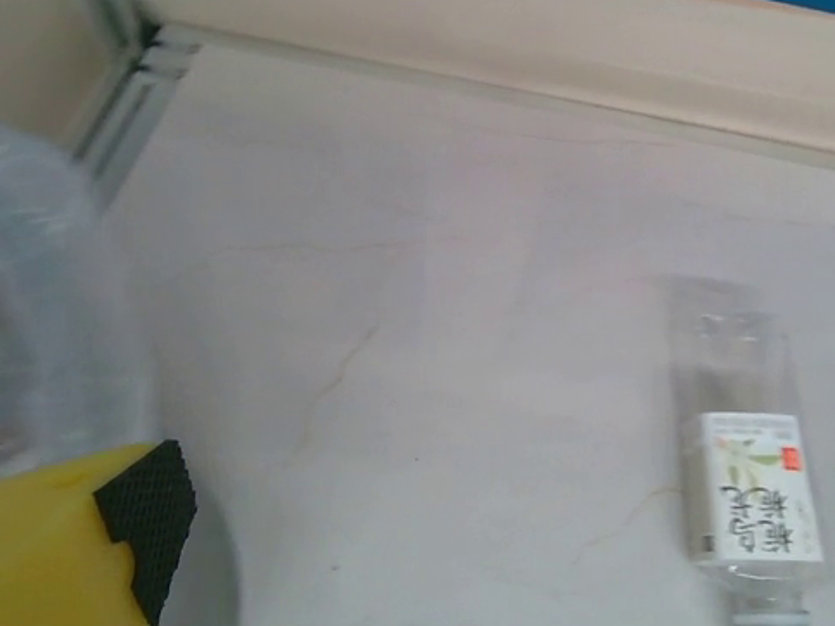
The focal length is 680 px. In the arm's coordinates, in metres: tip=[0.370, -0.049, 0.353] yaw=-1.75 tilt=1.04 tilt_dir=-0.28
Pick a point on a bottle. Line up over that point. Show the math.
Bottle: pixel (756, 543)
Going straight down, the gripper lands at: (428, 622)
Error right in the image: about 0.175 m
Error up in the image: about 0.035 m
Image right, in the arm's axes = (cos(yaw), sin(yaw)) = (cos(-1.75), sin(-1.75)) = (-0.178, -0.984)
Image up, in the arm's axes = (-sin(yaw), cos(yaw)) = (0.984, -0.178)
Move = error right * image right + error up * image up = 0.175 * (-0.178, -0.984) + 0.035 * (0.984, -0.178) = (0.003, -0.178) m
New position = tip + move = (0.370, -0.049) + (0.003, -0.178) = (0.373, -0.227) m
Length of the move = sqrt(0.003^2 + (-0.178)^2) = 0.178 m
Lined up before the move (within 0.02 m)? 0.178 >= 0.02, so no
